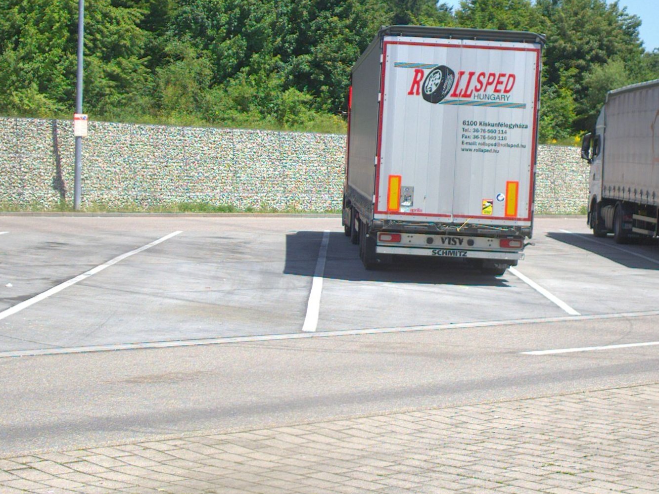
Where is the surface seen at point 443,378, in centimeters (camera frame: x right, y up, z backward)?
(94, -108, -1402)

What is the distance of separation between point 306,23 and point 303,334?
135ft

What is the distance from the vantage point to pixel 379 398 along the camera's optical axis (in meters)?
12.6

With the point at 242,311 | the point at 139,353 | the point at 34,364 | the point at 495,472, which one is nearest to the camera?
the point at 495,472

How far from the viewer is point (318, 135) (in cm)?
5537

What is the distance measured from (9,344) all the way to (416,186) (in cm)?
1101

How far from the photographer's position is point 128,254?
30.2 metres

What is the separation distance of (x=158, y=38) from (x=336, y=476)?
4632 cm

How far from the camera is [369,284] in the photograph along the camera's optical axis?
25860mm

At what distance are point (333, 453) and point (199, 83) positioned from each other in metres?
46.7

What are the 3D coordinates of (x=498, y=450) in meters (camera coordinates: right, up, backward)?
(0.94, -1.13, -9.43)

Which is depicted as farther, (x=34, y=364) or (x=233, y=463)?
(x=34, y=364)

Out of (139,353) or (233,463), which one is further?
(139,353)

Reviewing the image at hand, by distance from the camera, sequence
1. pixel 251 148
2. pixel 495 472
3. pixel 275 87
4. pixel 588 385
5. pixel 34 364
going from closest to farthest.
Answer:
1. pixel 495 472
2. pixel 588 385
3. pixel 34 364
4. pixel 251 148
5. pixel 275 87

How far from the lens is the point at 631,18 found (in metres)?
72.3

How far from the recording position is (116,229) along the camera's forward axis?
39.2 metres

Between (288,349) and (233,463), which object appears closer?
(233,463)

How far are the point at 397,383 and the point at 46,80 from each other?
39554 mm

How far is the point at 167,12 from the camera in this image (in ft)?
183

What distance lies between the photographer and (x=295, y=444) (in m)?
9.32

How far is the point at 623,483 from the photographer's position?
848cm

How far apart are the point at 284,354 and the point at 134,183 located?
3427 cm

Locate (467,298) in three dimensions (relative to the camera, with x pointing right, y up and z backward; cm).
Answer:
(195, -73, -2402)
